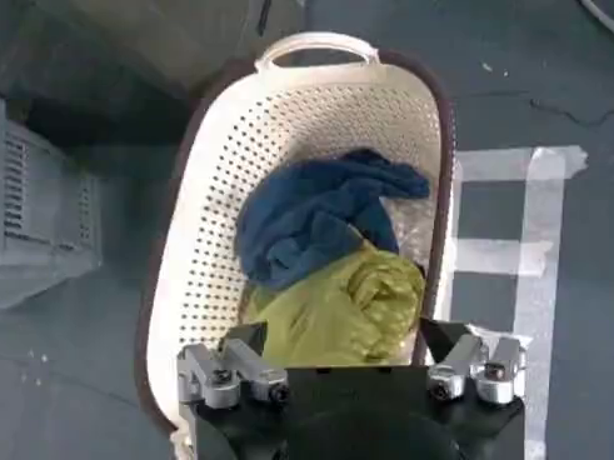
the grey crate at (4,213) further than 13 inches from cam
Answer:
Yes
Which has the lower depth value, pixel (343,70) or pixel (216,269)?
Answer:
pixel (343,70)
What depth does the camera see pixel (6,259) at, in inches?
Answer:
21.7
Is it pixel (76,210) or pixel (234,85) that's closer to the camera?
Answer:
pixel (234,85)
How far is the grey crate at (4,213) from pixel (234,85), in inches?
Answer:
14.5
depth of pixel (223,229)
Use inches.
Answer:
19.8
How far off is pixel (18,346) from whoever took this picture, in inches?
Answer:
31.1
